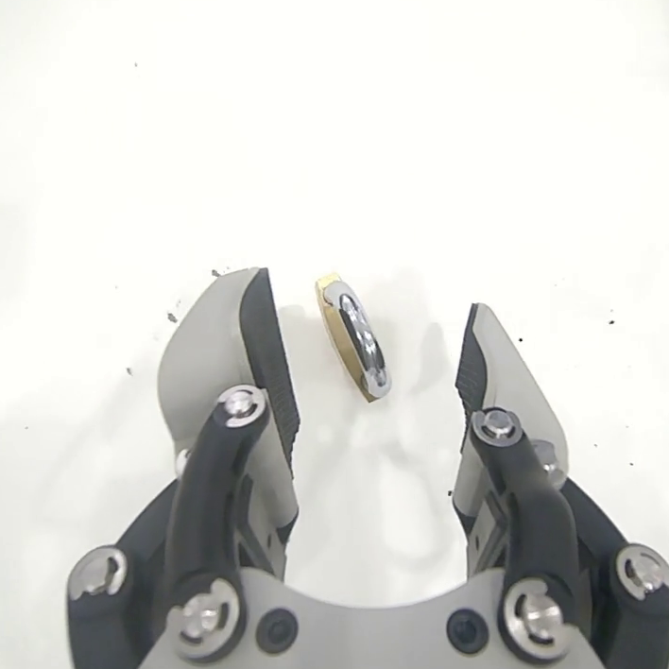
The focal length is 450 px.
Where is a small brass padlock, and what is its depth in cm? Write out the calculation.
Pixel: (351, 339)
Edges: (327, 276), (379, 398)
Size in the image = √((379 − 327)² + (398 − 276)²) = 133 px
Actual size ≈ 4.8 cm
Depth = focal length × actual size / size in the image = 450 × 4.8 / 133 = 16.2 cm
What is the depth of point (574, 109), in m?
0.200
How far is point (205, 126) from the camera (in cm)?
17.6
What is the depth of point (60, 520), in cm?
16.8
